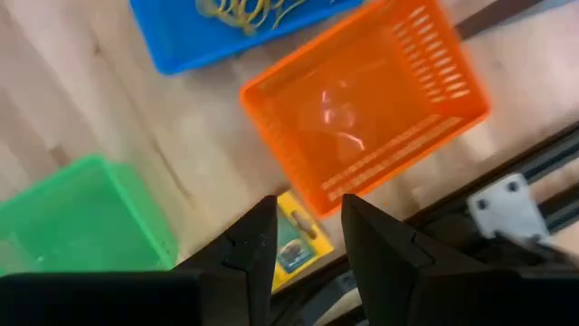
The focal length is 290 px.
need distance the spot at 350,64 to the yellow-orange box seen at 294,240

0.163 metres

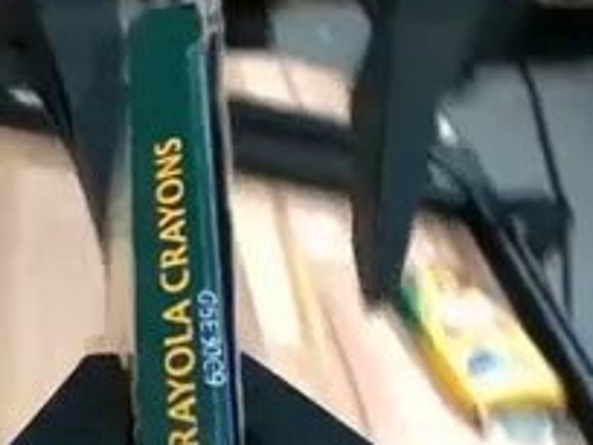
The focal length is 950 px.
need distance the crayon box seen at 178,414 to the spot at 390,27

0.126 metres

